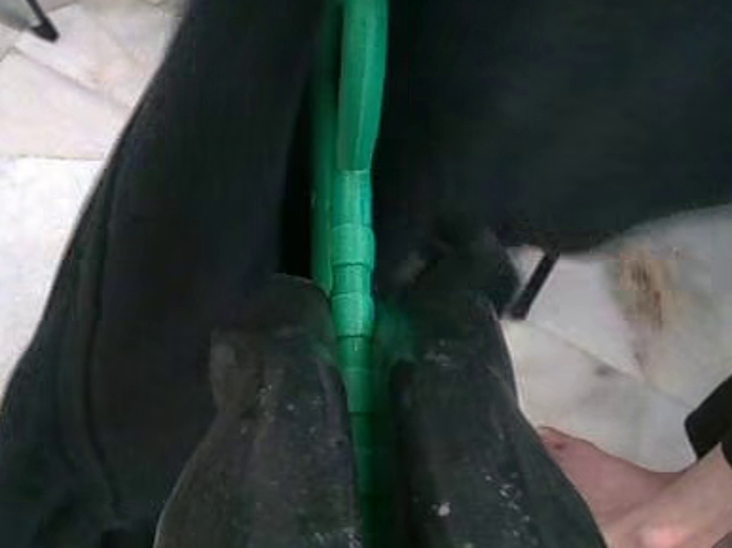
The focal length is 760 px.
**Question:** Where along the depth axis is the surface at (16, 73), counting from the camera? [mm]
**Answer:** 1049 millimetres

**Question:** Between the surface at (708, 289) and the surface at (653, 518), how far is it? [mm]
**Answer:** 637 millimetres

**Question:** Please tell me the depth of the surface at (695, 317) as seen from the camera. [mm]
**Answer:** 1242 millimetres

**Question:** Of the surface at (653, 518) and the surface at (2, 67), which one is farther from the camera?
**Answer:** the surface at (2, 67)

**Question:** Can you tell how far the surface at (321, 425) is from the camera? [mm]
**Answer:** 63 millimetres

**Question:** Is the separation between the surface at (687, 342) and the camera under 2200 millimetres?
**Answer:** yep

